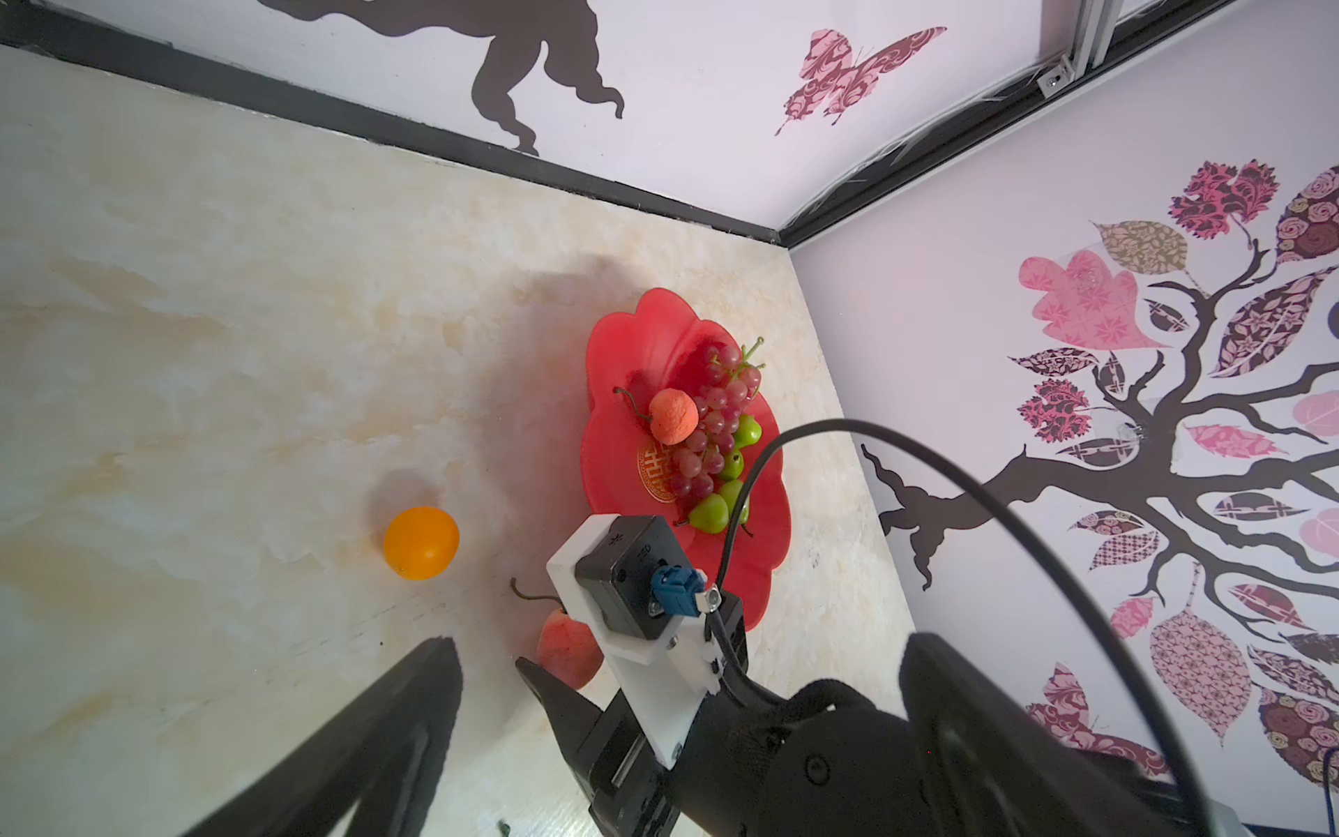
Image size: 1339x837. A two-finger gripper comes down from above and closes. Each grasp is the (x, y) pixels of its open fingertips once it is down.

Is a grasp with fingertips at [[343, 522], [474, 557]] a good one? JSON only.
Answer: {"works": true}

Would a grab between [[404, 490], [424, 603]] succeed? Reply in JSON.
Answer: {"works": true}

